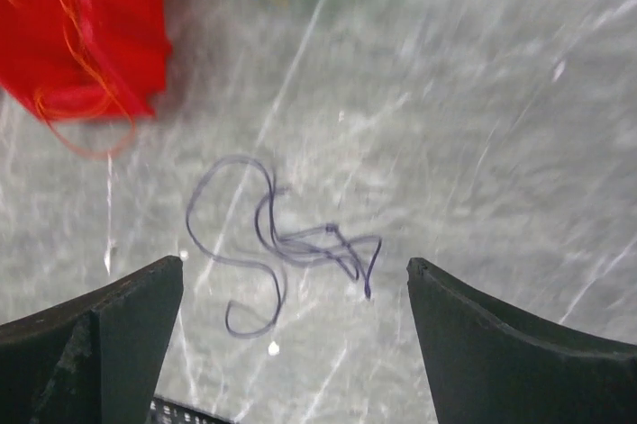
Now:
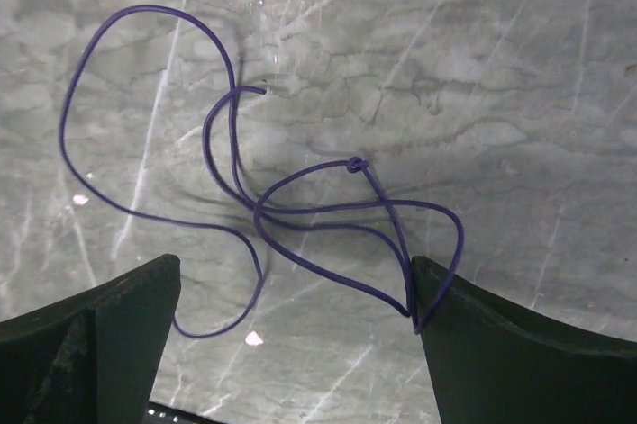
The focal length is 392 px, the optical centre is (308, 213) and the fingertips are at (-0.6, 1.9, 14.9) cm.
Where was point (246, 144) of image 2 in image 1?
[277, 220]
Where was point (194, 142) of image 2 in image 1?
[250, 219]
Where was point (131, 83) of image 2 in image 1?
[223, 191]
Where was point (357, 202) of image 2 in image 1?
[332, 249]
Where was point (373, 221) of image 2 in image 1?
[342, 257]
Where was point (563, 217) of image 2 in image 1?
[438, 255]
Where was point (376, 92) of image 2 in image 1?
[339, 192]
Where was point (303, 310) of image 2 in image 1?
[304, 323]
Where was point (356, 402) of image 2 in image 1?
[338, 400]
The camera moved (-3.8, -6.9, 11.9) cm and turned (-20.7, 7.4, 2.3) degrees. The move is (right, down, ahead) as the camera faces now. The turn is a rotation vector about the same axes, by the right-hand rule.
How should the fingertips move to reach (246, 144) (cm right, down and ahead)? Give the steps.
Same point in image 1: (277, 220)
Lens distortion: small
Corrected for the turn = (277, 220) rotated by (20.7, -7.4, -2.3) degrees = (218, 74)
Parallax in y = 74 - 144 = -70 px
Pixels from centre = 74 - 213 = -139 px
Depth = (focal length * move down - pixels from centre * move ahead) / parallax = (392 * (-6.9) - (-139) * 11.9) / (-70) = (-2704.8 - (-1654.1)) / (-70) = -1050.7 / (-70) = 15.0 cm
Right of the camera = (x - centre x) * depth / focal length = (246 - 308) * 15.0 / 392 = -2.4 cm
Down from the camera = (y - centre y) * depth / focal length = (144 - 213) * 15.0 / 392 = -2.6 cm
From the fingertips = (right, down, depth) - fingertips = (-2.4, -2.6, 15.0) - (-0.6, 1.9, 14.9) = (-1.8, -4.5, 0.1) cm
Is that point where the fingertips would close? no
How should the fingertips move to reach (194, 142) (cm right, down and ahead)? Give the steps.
Same point in image 1: (250, 219)
Lens distortion: small
Corrected for the turn = (250, 219) rotated by (20.7, -7.4, -2.3) degrees = (188, 73)
Parallax in y = 73 - 142 = -69 px
Pixels from centre = 73 - 213 = -140 px
Depth = (focal length * move down - pixels from centre * move ahead) / parallax = (392 * (-6.9) - (-140) * 11.9) / (-69) = (-2704.8 - (-1666)) / (-69) = -1038.8 / (-69) = 15.1 cm
Right of the camera = (x - centre x) * depth / focal length = (194 - 308) * 15.1 / 392 = -4.4 cm
Down from the camera = (y - centre y) * depth / focal length = (142 - 213) * 15.1 / 392 = -2.7 cm
From the fingertips = (right, down, depth) - fingertips = (-4.4, -2.7, 15.1) - (-0.6, 1.9, 14.9) = (-3.8, -4.6, 0.2) cm
Is that point where the fingertips would close? no
